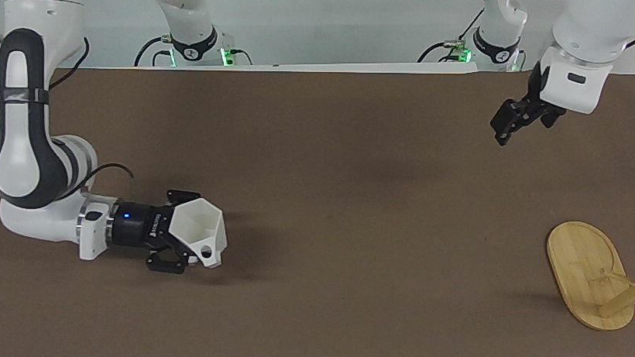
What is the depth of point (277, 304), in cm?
88.2
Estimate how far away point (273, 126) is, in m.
1.135
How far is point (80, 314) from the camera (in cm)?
86.6
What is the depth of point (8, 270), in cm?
91.0
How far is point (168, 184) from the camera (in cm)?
102.9
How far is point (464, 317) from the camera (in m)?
0.877
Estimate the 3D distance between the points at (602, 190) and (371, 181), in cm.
50.5
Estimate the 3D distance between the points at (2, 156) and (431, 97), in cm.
89.8
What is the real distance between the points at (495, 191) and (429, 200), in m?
0.150
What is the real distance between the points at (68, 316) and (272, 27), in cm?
133.5
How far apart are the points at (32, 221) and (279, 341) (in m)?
0.452
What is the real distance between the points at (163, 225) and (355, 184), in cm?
41.1
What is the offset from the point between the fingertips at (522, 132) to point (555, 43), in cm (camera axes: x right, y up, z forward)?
-3.1, 9.8, -18.8
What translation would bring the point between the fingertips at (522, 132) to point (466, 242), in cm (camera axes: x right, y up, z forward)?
-4.0, -21.1, 19.0
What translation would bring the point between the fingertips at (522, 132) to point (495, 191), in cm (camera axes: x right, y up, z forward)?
4.3, -11.1, 26.2
